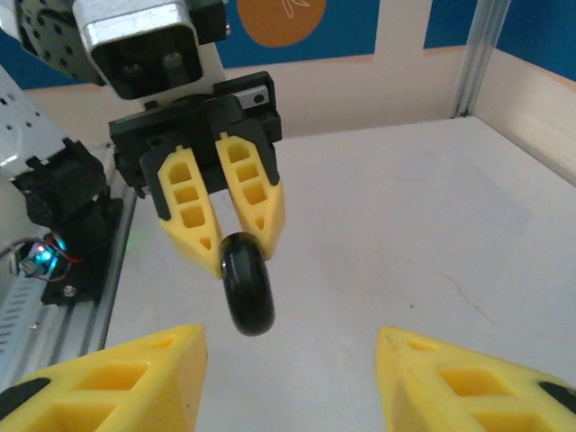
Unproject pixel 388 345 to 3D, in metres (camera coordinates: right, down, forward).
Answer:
(0.024, 0.030, 0.083)

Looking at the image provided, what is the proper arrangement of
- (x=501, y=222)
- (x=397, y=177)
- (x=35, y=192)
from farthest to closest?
(x=397, y=177)
(x=501, y=222)
(x=35, y=192)

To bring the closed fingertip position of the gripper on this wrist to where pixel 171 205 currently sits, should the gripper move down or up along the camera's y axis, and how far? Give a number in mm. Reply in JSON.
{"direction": "up", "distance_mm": 39}

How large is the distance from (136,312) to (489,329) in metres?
0.396

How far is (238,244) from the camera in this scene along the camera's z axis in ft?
0.513

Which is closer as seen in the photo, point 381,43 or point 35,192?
point 35,192

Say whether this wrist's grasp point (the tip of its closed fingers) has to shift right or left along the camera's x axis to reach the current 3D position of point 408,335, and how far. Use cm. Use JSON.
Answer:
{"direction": "right", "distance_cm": 2.8}

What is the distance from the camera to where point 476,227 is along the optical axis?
1.648ft

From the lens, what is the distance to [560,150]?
611mm

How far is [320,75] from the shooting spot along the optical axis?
0.727 m

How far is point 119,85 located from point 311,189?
0.446 metres

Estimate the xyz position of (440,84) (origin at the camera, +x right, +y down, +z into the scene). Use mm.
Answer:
(348, -298, 793)

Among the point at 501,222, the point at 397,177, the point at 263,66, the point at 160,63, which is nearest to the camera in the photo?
the point at 160,63

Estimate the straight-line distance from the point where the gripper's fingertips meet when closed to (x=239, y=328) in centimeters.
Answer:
7.0

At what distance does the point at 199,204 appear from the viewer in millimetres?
172

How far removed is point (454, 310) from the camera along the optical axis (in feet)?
1.305

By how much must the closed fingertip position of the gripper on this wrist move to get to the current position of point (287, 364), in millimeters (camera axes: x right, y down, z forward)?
(0, 117, 263)

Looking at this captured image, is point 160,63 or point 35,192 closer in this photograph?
point 160,63

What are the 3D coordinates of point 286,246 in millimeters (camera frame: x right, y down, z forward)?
(1, 41, 487)

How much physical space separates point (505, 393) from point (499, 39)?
0.855 metres

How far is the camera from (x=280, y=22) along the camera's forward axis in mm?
649

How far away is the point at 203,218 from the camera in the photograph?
174mm

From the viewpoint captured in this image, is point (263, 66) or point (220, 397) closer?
point (220, 397)

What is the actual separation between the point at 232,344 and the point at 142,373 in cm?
32.7

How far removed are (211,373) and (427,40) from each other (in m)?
0.737

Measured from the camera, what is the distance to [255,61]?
2.244ft

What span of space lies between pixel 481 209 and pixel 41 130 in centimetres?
58.7
